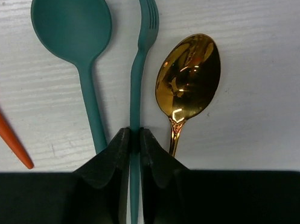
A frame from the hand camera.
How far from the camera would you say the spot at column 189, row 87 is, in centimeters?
12.8

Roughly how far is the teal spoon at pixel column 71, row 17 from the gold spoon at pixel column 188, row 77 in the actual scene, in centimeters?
6.7

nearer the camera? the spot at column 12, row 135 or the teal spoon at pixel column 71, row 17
teal spoon at pixel column 71, row 17

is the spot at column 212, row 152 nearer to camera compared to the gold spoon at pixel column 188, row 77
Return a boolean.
false

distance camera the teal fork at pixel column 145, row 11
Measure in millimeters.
125

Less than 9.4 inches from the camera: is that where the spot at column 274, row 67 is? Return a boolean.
true

